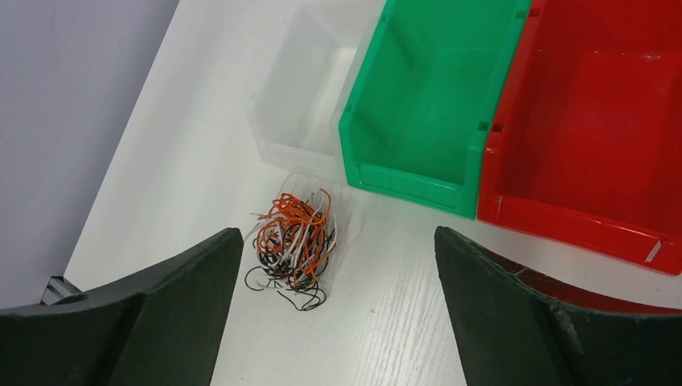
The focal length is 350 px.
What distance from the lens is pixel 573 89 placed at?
0.936 feet

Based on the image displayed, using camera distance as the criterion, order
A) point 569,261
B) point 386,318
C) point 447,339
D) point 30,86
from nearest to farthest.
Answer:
point 569,261 < point 447,339 < point 386,318 < point 30,86

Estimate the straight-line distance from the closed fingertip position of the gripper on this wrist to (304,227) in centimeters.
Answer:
17.8

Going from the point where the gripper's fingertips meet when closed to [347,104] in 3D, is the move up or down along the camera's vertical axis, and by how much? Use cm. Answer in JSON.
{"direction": "up", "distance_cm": 9.4}

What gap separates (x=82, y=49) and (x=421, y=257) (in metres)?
0.664

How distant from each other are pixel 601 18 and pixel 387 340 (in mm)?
302

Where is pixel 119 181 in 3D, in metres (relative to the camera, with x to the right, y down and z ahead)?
(-0.375, -0.022, 0.589)

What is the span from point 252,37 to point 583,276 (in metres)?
0.507

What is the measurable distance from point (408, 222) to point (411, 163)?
0.189ft

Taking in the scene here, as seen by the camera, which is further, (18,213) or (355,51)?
(18,213)

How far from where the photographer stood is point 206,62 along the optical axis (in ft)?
1.848

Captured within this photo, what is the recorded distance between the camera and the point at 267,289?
0.381m

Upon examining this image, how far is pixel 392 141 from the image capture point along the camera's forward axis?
1.155 feet

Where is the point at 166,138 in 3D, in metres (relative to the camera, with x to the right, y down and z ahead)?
(-0.279, -0.090, 0.558)

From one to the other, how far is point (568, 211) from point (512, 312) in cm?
18.2

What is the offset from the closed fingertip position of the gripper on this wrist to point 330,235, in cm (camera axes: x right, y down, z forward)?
(-0.7, 2.5, 20.4)

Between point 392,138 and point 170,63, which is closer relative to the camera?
point 392,138

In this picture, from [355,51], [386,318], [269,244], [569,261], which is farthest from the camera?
[355,51]

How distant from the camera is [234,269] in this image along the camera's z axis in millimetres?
140

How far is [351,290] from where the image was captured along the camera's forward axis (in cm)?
33.3

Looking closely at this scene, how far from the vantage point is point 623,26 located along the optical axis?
25.2 centimetres

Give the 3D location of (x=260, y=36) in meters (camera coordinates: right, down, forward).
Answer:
(-0.117, -0.234, 0.514)

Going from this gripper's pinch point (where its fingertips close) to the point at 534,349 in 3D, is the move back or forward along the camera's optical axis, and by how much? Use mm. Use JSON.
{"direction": "back", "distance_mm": 76}

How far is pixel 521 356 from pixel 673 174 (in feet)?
0.825

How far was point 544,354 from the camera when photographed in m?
0.070

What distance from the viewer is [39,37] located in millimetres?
547
